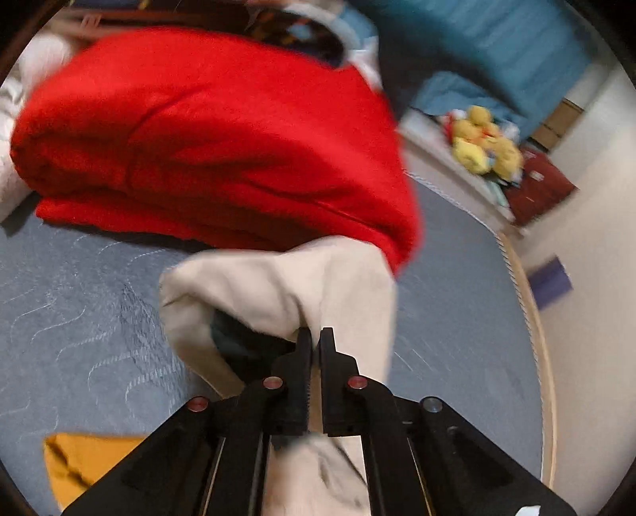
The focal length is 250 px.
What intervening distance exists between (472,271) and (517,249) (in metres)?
0.652

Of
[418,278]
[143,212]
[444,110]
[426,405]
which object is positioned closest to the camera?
[426,405]

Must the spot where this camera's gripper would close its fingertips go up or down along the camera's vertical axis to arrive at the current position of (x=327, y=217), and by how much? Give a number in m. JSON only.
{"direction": "up", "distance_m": 0.077}

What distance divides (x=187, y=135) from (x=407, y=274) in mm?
442

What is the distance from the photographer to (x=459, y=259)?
61.1 centimetres

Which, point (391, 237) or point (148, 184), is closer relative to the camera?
point (148, 184)

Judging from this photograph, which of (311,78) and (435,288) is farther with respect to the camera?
(435,288)

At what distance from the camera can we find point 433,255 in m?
0.551

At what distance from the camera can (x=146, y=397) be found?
19.0 centimetres

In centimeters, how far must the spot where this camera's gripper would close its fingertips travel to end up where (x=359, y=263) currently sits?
8.8

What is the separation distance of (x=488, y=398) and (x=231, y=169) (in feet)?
2.065

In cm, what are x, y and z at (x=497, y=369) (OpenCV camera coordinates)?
(45.8, 25.5, 45.9)

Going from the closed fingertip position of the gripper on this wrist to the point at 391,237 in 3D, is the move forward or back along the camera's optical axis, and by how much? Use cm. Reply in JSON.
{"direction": "forward", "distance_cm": 12.1}

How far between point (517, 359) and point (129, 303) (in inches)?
36.54

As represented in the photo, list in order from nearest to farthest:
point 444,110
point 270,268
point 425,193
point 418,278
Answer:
point 270,268 → point 418,278 → point 425,193 → point 444,110

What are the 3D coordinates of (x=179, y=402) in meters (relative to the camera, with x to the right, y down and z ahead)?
(-0.148, 0.145, 0.206)

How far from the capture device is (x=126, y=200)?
8.09 inches

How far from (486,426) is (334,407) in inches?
21.61

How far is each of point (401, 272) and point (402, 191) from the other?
244mm

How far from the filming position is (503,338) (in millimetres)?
535

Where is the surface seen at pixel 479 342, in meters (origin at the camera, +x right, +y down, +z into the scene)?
(0.387, 0.176, 0.472)

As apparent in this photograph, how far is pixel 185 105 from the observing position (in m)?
0.126

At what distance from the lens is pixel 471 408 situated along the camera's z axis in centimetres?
36.4

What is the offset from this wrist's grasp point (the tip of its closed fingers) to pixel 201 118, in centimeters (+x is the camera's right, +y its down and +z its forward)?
(-8.1, -14.1, 0.4)

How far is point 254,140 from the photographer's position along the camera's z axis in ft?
0.495

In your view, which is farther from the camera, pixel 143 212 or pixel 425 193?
pixel 425 193

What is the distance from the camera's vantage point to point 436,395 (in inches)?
13.68
